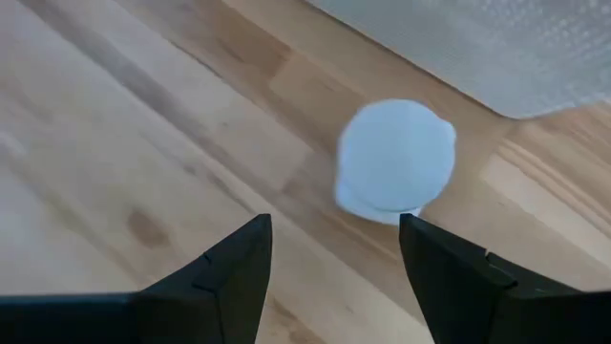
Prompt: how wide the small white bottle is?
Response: 4 cm.

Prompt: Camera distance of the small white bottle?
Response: 11 cm.

